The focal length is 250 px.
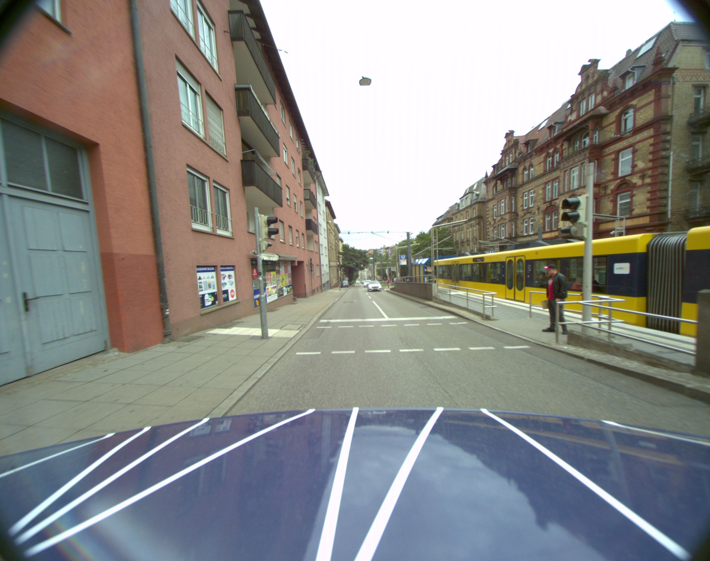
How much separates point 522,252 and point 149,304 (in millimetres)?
13629

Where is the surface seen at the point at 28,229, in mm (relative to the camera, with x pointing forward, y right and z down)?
(3605, -4744, -780)

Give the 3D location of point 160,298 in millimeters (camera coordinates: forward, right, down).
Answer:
(5460, -4294, 336)

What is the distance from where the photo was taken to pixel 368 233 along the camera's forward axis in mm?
21343

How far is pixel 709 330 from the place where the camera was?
309 centimetres

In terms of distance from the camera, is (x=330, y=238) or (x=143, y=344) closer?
(x=143, y=344)

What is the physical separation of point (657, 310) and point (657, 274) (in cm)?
93

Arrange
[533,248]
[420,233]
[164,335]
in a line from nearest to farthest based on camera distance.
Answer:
[164,335]
[533,248]
[420,233]

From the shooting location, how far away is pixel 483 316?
9.37 m

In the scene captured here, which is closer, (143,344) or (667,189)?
(143,344)

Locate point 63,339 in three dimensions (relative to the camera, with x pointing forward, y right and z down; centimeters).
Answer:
(397, -466, 90)

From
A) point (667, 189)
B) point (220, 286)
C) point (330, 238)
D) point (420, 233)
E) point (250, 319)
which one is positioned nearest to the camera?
point (220, 286)

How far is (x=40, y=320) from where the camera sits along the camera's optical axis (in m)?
3.69

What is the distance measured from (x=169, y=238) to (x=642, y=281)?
12.4 m

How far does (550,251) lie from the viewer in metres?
9.67

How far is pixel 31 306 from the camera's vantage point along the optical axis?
3589mm

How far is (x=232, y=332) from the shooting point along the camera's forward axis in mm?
7632

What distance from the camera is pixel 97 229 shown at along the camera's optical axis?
4421 mm

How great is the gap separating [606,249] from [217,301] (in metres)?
12.1

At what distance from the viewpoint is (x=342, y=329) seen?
8.57m

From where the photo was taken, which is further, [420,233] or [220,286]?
[420,233]

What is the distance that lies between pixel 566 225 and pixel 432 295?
9.45 metres

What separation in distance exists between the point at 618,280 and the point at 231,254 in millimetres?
12214
